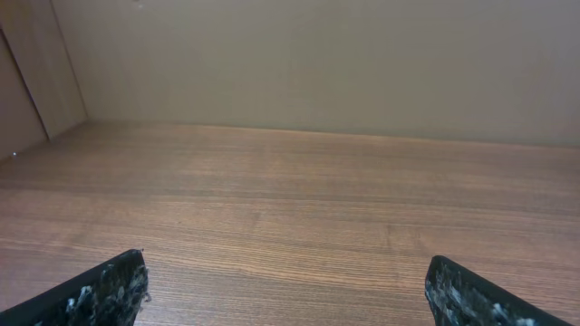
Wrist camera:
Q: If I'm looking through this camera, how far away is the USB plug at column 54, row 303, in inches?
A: not found
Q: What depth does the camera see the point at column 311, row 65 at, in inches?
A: 22.6
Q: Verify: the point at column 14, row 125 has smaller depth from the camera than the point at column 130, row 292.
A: nope
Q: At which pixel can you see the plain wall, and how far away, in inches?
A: column 317, row 63, 22.4 inches
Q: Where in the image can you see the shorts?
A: no shorts visible
